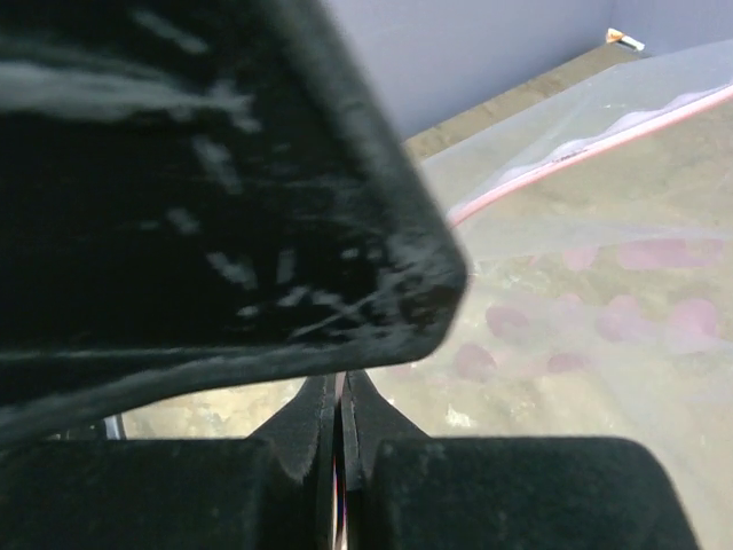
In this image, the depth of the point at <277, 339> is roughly 4.7 centimetres.
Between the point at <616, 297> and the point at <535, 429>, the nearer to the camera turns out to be the point at <535, 429>.
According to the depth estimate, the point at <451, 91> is 62.2 centimetres from the camera.
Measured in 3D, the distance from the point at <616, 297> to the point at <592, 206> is 10.9 centimetres.
